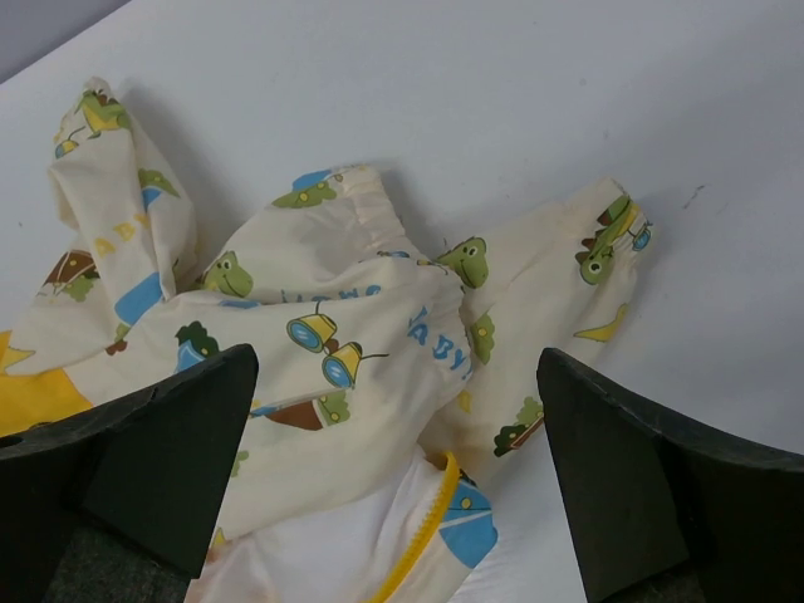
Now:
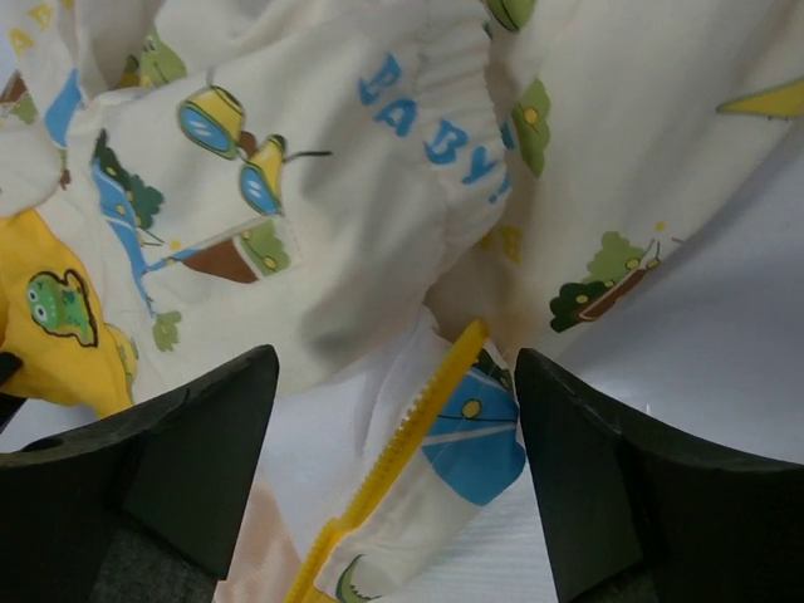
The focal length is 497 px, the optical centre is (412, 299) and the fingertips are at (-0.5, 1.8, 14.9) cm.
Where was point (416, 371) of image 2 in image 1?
[419, 485]
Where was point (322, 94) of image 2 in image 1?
[388, 324]
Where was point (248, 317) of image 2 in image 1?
[308, 453]
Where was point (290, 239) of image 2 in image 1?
[354, 402]
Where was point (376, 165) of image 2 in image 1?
[410, 361]
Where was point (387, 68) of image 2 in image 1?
[422, 312]
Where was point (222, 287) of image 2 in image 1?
[293, 433]
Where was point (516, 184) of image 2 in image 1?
[474, 368]
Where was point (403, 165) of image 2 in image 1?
[423, 360]
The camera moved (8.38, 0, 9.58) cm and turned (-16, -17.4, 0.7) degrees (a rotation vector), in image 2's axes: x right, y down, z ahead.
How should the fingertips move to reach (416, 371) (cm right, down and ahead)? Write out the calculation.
Same point in image 1: (419, 485)
Lens distortion: small
Without the rotation = (419, 485) rotated by (16, 17.4, -0.7) degrees = (572, 342)
Shift in x = 572 - 416 = 156 px
Pixels from centre = 572 - 412 = 160 px
Depth = (focal length * move right - pixels from centre * move ahead) / shift = (497 * 8.38 - 160 * 9.58) / 156 = (4164.86 - 1532.8) / 156 = 2632.06 / 156 = 16.9 cm
Right of the camera = (x - centre x) * depth / focal length = (416 - 412) * 16.9 / 497 = 0.1 cm
Down from the camera = (y - centre y) * depth / focal length = (371 - 299) * 16.9 / 497 = 2.4 cm
Offset = (right, down, depth) - fingertips = (0.1, 2.4, 16.9) - (-0.5, 1.8, 14.9) = (0.6, 0.6, 2.0) cm
Between the fingers? no
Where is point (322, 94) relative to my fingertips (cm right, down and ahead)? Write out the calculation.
Same point in image 1: (388, 324)
Lens distortion: small
Without the rotation = (388, 324) rotated by (16, 17.4, -0.7) degrees = (544, 180)
Shift in x = 544 - 322 = 222 px
Pixels from centre = 544 - 412 = 132 px
Depth = (focal length * move right - pixels from centre * move ahead) / shift = (497 * 8.38 - 132 * 9.58) / 222 = (4164.86 - 1264.56) / 222 = 2900.3 / 222 = 13.1 cm
Right of the camera = (x - centre x) * depth / focal length = (322 - 412) * 13.1 / 497 = -2.4 cm
Down from the camera = (y - centre y) * depth / focal length = (94 - 299) * 13.1 / 497 = -5.4 cm
Offset = (right, down, depth) - fingertips = (-2.4, -5.4, 13.1) - (-0.5, 1.8, 14.9) = (-1.9, -7.2, -1.8) cm
Between the fingers? no
